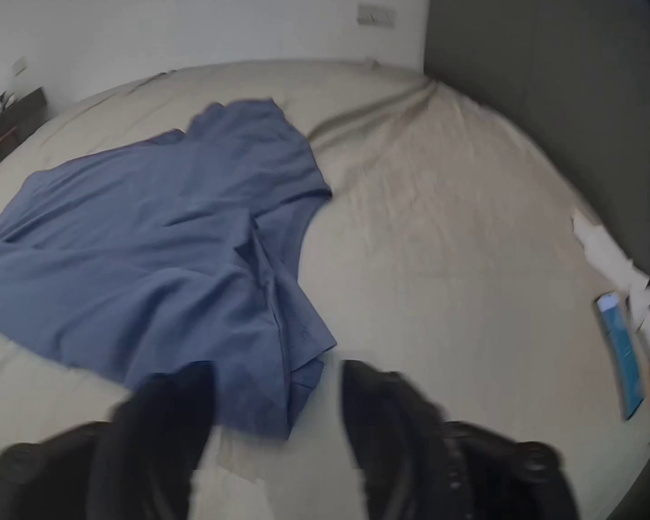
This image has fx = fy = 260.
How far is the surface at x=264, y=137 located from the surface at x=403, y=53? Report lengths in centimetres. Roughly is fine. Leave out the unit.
110

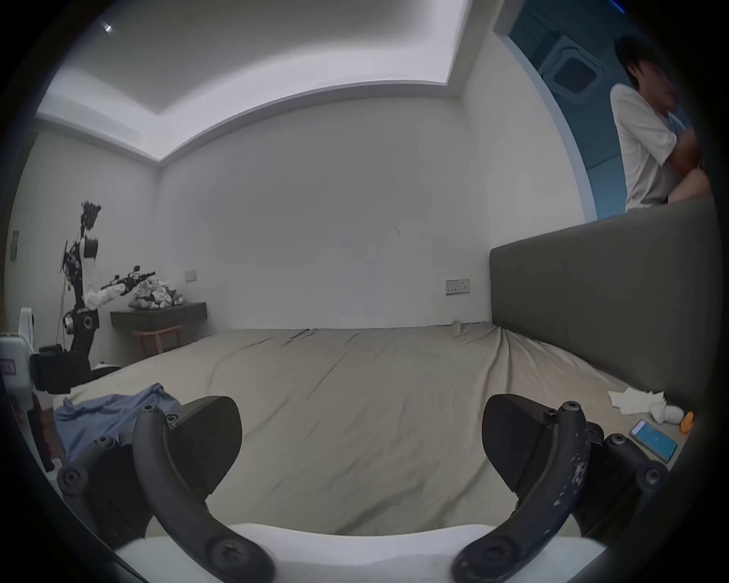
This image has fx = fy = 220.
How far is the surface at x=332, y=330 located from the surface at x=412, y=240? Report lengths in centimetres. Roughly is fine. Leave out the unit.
80

